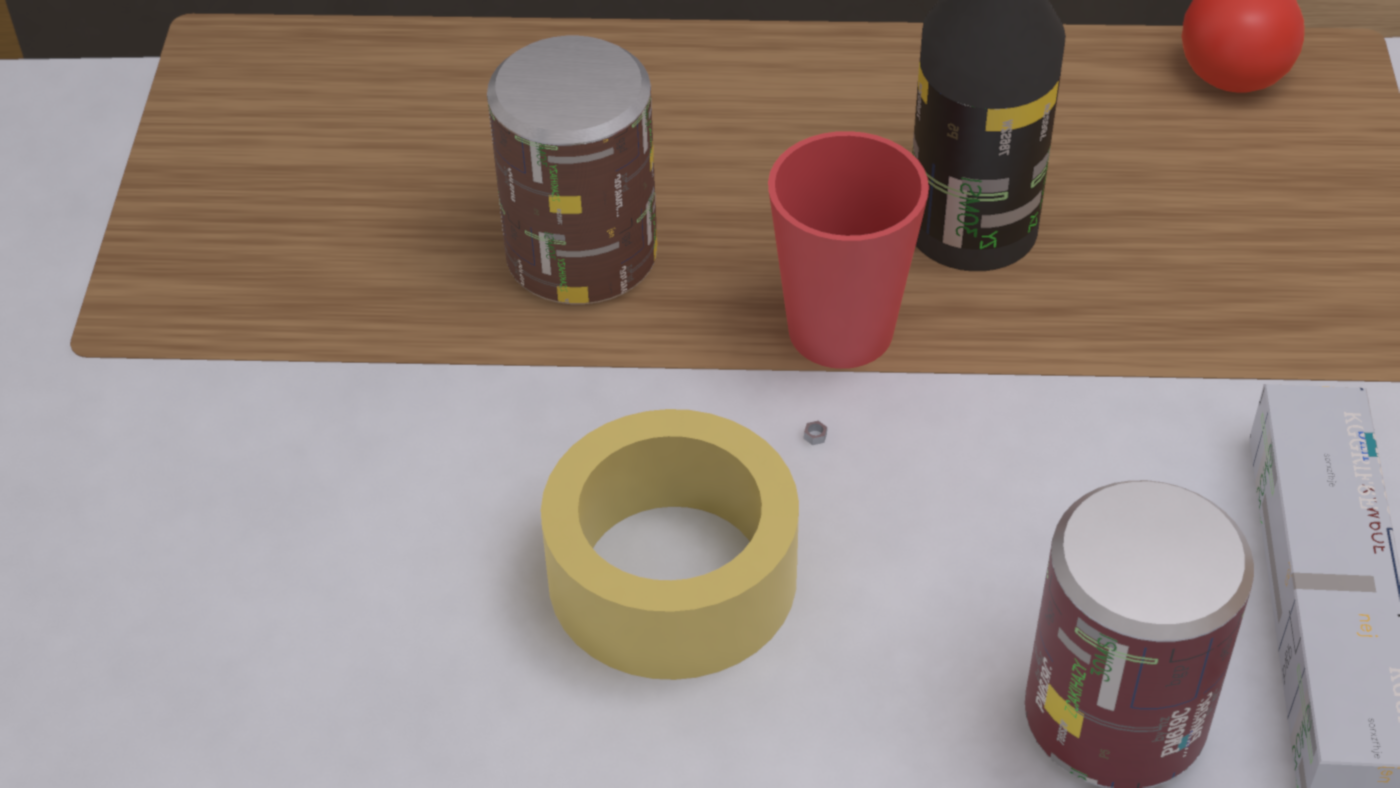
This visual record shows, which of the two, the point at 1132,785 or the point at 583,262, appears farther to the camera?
the point at 583,262

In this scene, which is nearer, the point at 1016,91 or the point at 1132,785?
the point at 1132,785

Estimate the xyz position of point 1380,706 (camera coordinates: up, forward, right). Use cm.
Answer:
(-12.1, 83.2, 26.3)

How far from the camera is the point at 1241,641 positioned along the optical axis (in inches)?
35.39

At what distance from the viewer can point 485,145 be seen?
1.109 metres

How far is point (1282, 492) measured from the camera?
35.54 inches

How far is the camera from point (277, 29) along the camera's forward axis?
1.174 metres

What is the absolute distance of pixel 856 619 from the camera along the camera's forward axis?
0.909 metres

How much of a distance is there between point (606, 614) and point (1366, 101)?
1.707 ft

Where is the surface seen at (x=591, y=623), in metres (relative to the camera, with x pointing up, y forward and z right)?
(-0.094, 0.879, -0.044)

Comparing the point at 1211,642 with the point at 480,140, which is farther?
the point at 480,140

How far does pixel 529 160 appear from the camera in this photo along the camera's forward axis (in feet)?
3.162

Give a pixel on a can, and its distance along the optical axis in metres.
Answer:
[1135, 632], 0.773 metres

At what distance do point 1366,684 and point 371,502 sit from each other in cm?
42.6

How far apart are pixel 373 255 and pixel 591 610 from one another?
0.880ft

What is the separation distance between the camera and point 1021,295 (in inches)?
40.64

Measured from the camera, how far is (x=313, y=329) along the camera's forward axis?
1.024 m

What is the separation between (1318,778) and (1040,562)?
0.512 ft
